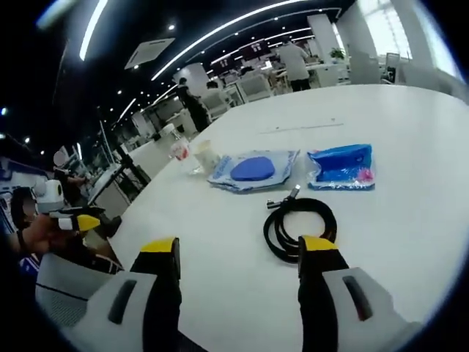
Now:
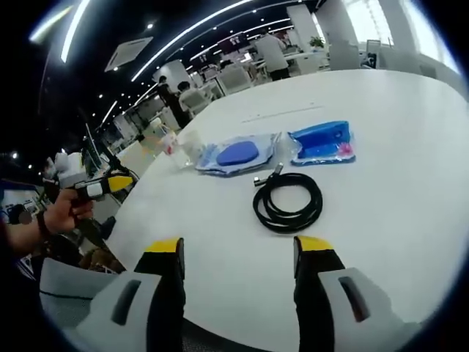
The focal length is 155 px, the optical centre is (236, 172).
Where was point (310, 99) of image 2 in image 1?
[331, 114]
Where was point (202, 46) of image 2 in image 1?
[224, 51]
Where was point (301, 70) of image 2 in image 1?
[321, 82]
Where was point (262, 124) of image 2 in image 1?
[280, 138]
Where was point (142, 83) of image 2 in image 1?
[162, 83]
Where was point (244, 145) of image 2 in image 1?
[260, 161]
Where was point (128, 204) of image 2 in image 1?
[136, 207]
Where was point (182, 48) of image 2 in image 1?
[203, 52]
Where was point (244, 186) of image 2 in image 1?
[256, 207]
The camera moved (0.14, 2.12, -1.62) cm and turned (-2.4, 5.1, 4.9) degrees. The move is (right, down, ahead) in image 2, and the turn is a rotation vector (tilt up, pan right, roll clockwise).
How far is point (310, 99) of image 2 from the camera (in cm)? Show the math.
Same point in image 1: (331, 114)
Lens distortion: too large to triangulate
Depth by eye: about 46.9 cm
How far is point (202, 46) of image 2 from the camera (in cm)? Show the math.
Same point in image 1: (224, 51)
Lens distortion: too large to triangulate
Depth by eye: about 369.8 cm
